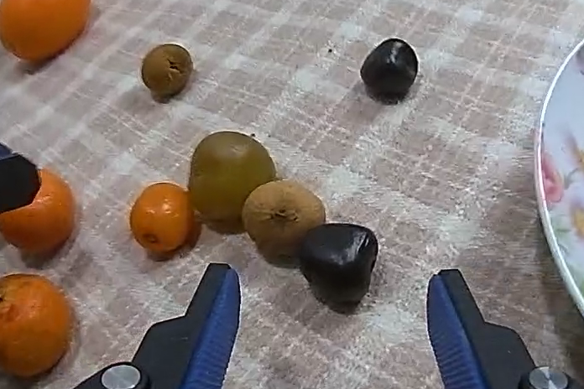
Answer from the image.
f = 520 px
Prompt: Swinging the camera right or left would put the small mandarin @ 162,215 closer to the centre of view. Which is it?
Response: left

Prompt: If rows were numbered upward starting from the bottom edge, which of the dark fruit @ 340,262 or the green plum would be in a higher-numbered row?
Response: the green plum

Prompt: Would a rightward swipe starting at the dark fruit @ 340,262, as seen by the camera, head toward the green plum?
Response: no

Prompt: If a vertical line swept across the image from left to right, which would it hit last: the small mandarin @ 162,215 or the brown fruit @ 283,220?
Response: the brown fruit

Prompt: Looking at this photo, which side of the green plum holds the dark fruit @ 340,262, right or left?
Response: right

